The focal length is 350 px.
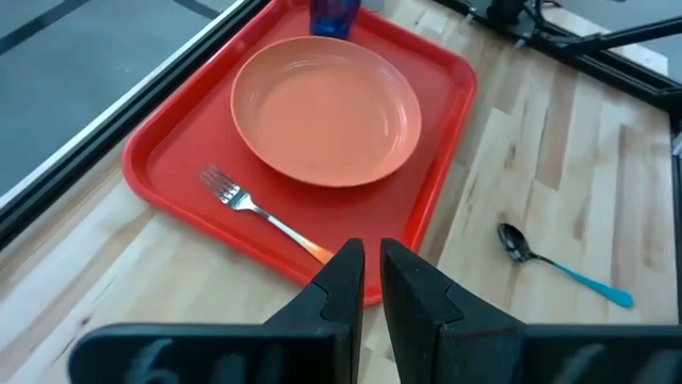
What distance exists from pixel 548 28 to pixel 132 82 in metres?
1.568

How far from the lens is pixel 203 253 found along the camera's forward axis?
369 mm

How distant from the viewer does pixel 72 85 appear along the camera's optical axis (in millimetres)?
1437

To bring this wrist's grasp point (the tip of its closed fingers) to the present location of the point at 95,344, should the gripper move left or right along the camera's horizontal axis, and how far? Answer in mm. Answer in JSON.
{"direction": "left", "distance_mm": 35}

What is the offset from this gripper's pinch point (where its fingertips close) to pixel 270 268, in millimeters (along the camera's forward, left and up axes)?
(267, 90, -60)

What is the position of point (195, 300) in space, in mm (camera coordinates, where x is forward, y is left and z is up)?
(347, 149, -106)

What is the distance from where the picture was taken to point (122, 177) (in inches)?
15.38

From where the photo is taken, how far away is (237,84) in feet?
1.425

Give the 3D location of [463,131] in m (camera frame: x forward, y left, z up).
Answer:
(0.526, -0.183, 0.097)

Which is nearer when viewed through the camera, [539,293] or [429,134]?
[539,293]

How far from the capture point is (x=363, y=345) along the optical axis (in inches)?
14.12

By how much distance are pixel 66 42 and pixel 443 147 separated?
6.101 ft

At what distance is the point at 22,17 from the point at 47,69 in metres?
0.367

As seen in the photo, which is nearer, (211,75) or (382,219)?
(382,219)

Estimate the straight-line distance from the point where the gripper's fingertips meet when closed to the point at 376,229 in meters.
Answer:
0.313

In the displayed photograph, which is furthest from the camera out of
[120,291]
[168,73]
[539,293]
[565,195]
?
[565,195]

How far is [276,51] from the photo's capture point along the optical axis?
0.481 metres

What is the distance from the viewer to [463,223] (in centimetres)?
45.1

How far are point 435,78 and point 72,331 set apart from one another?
57.2 cm

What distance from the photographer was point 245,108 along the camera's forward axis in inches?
17.23

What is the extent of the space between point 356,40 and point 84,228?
467 mm

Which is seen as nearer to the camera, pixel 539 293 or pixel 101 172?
pixel 101 172

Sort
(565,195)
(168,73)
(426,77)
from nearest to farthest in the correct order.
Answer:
(168,73), (565,195), (426,77)

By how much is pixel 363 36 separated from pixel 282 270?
423 mm

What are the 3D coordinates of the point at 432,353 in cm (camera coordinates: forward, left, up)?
(6.4, -1.6, -2.9)

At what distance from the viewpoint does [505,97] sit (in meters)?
0.583

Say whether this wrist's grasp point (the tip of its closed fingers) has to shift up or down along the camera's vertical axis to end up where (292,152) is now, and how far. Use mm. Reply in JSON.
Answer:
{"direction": "up", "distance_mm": 74}
